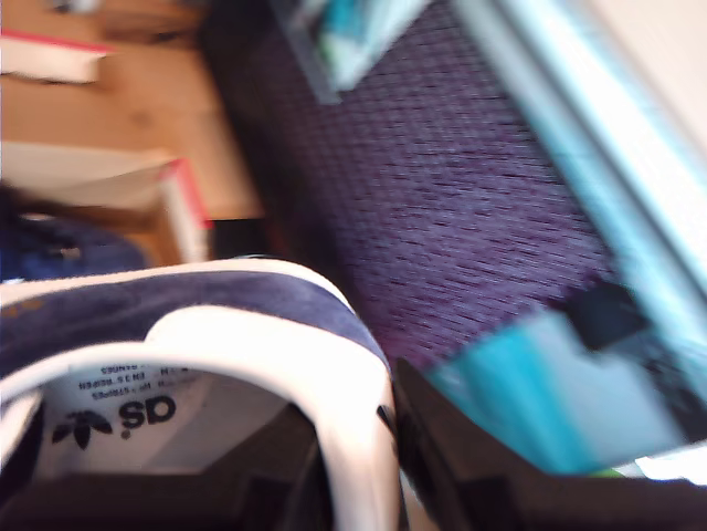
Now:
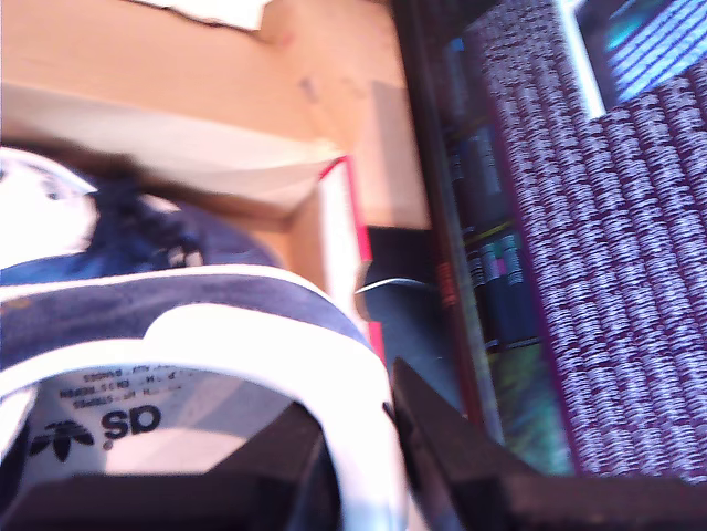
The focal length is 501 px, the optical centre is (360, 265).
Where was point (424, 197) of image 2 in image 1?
[250, 182]
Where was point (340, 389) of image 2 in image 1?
moved
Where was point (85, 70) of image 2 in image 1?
out of view
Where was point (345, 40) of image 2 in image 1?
[172, 81]
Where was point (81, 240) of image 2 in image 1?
out of view
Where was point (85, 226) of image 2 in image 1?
out of view
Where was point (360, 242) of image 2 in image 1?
[202, 219]
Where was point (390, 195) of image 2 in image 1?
[235, 195]
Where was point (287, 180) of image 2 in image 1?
[136, 185]
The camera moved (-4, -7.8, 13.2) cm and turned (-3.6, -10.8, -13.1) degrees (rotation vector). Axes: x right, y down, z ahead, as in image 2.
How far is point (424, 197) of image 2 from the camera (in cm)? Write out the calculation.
Match in image 1: (250, 182)
Lens distortion: small
Corrected for the turn = (250, 182) rotated by (3.6, 10.8, 13.1) degrees = (370, 139)
Parallax in y = 139 - 197 = -58 px
Pixels from centre = 139 - 265 = -126 px
Depth = (focal length * move down - pixels from centre * move ahead) / parallax = (501 * (-7.8) - (-126) * 13.2) / (-58) = (-3907.8 - (-1663.2)) / (-58) = -2244.6 / (-58) = 38.7 cm
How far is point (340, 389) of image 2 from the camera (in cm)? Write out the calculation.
Match in image 1: it moved, so can't triangulate
Depth by eye ≈ 9.5 cm
